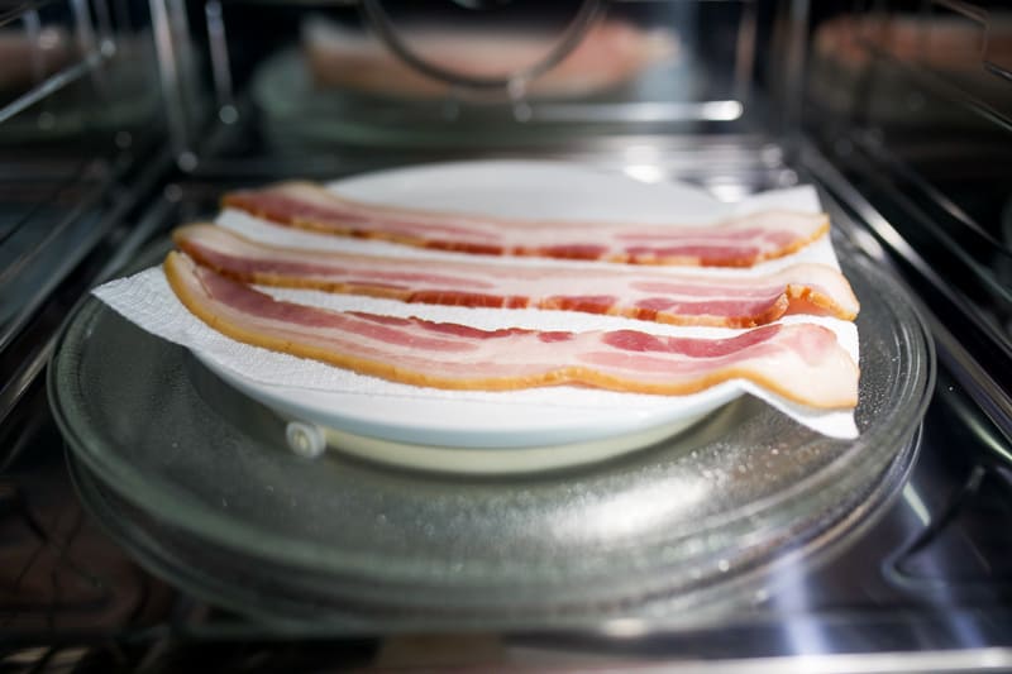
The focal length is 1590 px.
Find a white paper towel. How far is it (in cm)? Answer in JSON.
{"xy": [329, 378], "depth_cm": 50.8}
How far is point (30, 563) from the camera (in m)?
0.46
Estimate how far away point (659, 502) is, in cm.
46.6
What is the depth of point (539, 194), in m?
0.69
